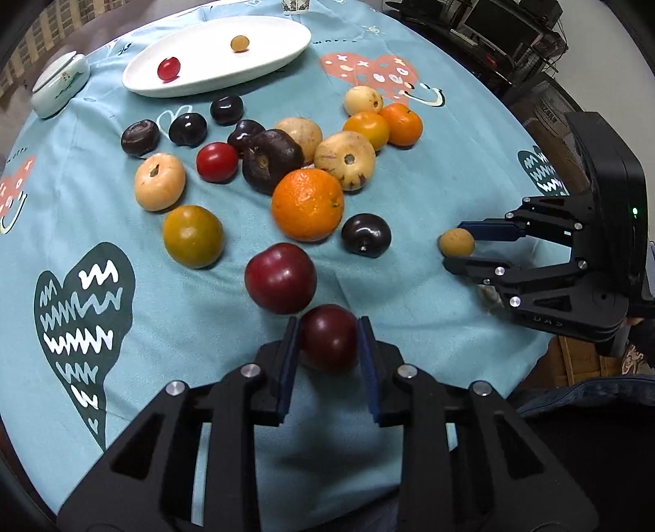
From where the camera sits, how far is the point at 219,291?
0.148 metres

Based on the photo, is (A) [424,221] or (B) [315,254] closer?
(B) [315,254]

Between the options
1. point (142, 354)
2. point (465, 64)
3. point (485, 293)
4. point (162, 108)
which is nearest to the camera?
point (142, 354)

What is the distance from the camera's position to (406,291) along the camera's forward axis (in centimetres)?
16.9

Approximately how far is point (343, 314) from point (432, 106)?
291 mm

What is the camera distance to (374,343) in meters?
0.096

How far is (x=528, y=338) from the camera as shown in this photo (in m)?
0.157

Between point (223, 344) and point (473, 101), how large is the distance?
440 millimetres

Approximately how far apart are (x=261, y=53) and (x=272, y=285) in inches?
12.28

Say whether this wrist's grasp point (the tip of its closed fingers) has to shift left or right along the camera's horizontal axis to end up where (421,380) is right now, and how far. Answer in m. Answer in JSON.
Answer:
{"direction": "right", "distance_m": 0.031}

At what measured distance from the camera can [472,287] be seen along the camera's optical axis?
0.174 m

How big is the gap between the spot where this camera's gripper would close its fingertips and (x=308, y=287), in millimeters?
22

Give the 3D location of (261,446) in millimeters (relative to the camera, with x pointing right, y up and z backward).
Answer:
(-39, -112, -116)

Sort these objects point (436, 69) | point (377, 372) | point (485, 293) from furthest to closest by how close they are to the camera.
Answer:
point (436, 69) > point (485, 293) > point (377, 372)

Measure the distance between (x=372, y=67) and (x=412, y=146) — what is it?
6.17 inches

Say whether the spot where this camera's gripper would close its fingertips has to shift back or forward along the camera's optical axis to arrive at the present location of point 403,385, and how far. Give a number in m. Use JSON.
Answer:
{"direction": "back", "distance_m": 0.058}

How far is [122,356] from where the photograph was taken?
0.384 ft

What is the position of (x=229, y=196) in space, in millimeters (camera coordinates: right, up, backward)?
(-72, 46, -172)

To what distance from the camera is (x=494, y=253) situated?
0.192 m

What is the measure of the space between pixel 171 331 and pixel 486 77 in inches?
46.99

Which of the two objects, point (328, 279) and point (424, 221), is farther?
point (424, 221)

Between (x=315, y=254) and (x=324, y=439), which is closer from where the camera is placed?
(x=324, y=439)

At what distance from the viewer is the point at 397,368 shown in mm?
80

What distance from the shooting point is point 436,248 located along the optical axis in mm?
186

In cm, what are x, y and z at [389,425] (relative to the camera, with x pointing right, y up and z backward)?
(2.0, -5.3, -6.6)

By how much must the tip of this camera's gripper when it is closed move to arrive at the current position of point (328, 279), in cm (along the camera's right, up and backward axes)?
(0.1, 2.2, -3.1)

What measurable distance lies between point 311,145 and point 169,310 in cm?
15.3
